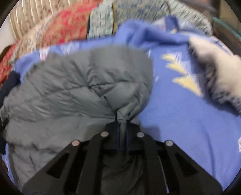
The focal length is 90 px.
Could you estimate how far the blanket located at <188, 123> is from the camera in centimetres? Just the number. 11.1
What's the depth of the spot at <135, 22> in this frame in centimetres? Just the number. 20.4
distance from camera to the spot at <108, 20> in centimetres? Just the number. 23.2
Which is the closer of the two, the spot at <171, 62> or the spot at <92, 117>? spot at <92, 117>
Please compare the spot at <159, 130> and the spot at <151, 98> and say which is nearer to the camera. spot at <159, 130>
From the camera, how far is the spot at <113, 71> in centimetres? Just the number. 11.9
